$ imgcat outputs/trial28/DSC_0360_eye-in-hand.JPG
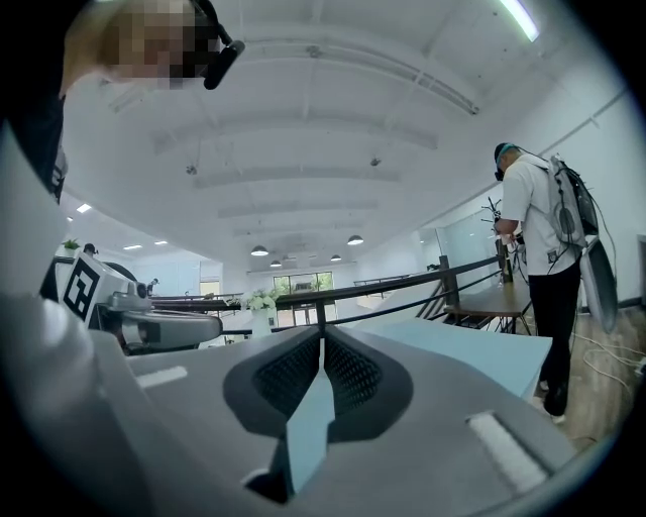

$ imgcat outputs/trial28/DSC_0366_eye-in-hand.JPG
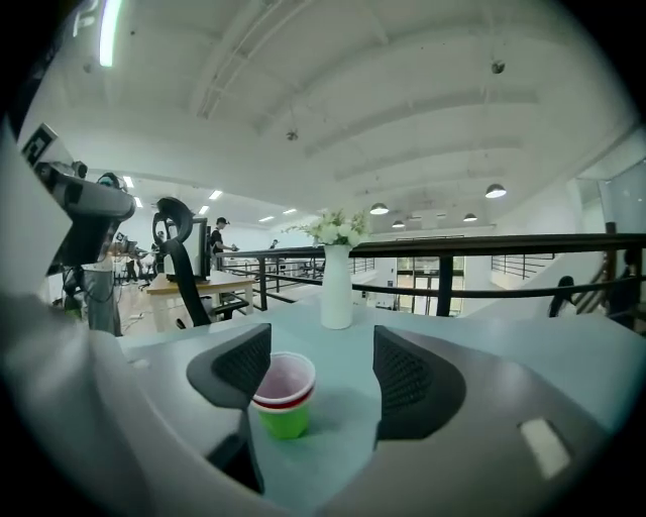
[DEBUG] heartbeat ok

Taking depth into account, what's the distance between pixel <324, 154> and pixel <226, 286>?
That's roughly 3.85 meters.

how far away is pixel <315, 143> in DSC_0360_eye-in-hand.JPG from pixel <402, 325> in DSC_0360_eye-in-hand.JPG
3.21 meters or so.

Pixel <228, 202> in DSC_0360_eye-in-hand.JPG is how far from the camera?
About 3.79 meters from the camera.

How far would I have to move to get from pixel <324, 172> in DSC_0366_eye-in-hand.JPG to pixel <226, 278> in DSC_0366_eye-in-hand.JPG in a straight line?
It comes to 4.14 meters.

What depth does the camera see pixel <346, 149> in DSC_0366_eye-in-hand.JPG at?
Roughly 3.41 meters from the viewpoint.

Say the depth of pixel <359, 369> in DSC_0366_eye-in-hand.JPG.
Estimated at 0.24 meters.

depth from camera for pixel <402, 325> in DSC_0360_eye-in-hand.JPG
0.84 meters or so.

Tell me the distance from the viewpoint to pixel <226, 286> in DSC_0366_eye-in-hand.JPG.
1.04 meters, roughly.

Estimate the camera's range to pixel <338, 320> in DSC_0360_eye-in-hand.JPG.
It's about 1.07 meters away.

